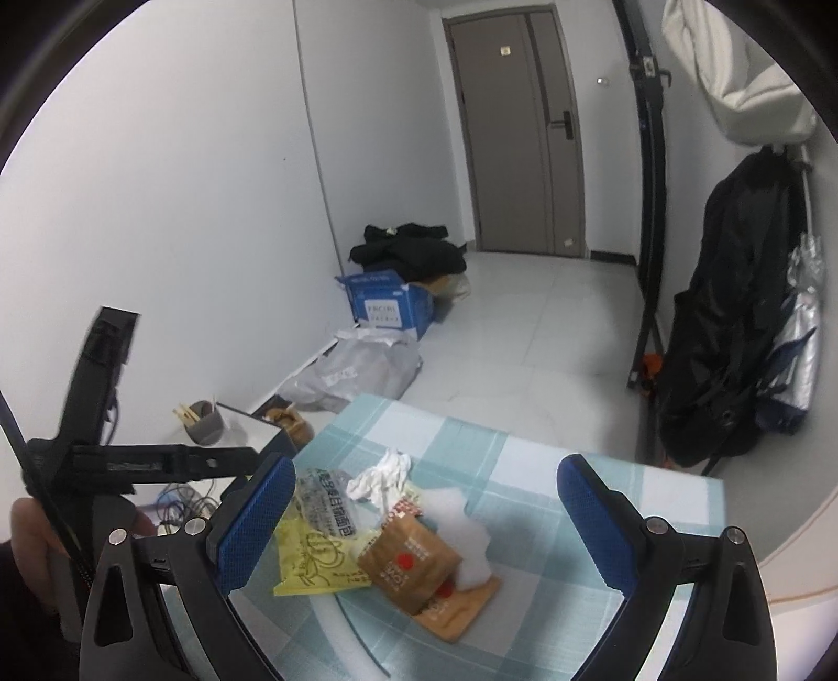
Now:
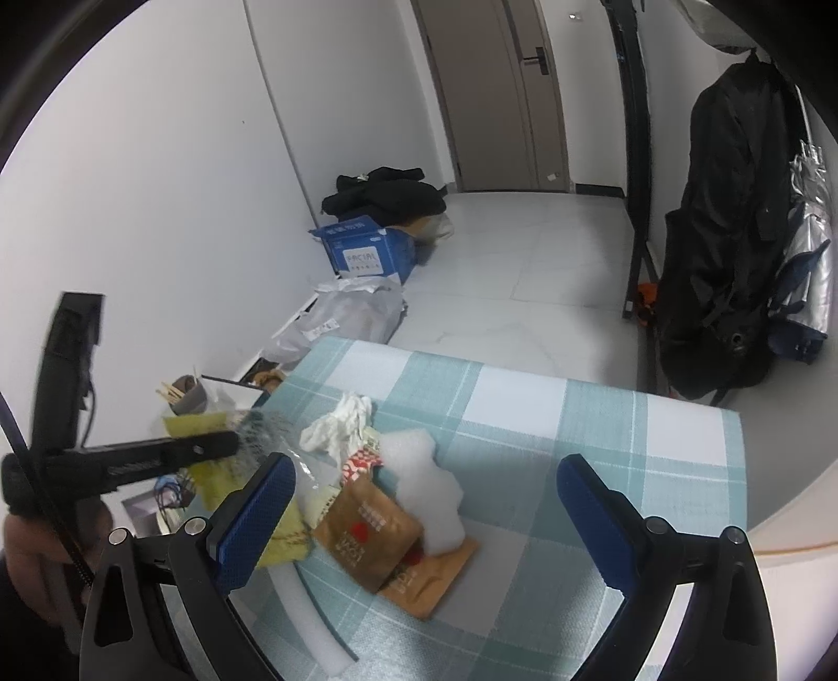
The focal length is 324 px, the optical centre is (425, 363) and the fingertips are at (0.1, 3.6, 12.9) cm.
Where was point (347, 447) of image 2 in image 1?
[386, 497]
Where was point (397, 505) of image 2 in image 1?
[439, 539]
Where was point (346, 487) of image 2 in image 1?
[391, 525]
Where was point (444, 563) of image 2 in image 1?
[472, 596]
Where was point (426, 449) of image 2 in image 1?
[458, 504]
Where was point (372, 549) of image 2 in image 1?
[415, 575]
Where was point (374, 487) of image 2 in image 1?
[418, 525]
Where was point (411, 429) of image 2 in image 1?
[446, 487]
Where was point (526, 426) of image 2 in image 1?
[541, 488]
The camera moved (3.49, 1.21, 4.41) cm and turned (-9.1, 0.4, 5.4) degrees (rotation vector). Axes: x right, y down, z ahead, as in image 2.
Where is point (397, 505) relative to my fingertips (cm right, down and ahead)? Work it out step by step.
Same point in image 1: (439, 539)
Lens distortion: too large to triangulate
Depth ~ 17.8 cm
Right of the camera ~ -1.7 cm
Down from the camera ~ 8.4 cm
Offset = (right, down, depth) - fingertips = (-1.7, 8.4, 17.8) - (0.1, 3.6, 12.9) = (-1.8, 4.8, 4.9) cm
Between the fingers? no
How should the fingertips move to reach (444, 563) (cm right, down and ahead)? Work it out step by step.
Same point in image 1: (472, 596)
Lens distortion: too large to triangulate
Depth ~ 16.7 cm
Right of the camera ~ 1.1 cm
Down from the camera ~ 11.9 cm
Offset = (right, down, depth) - fingertips = (1.1, 11.9, 16.7) - (0.1, 3.6, 12.9) = (1.0, 8.3, 3.8) cm
Between the fingers? no
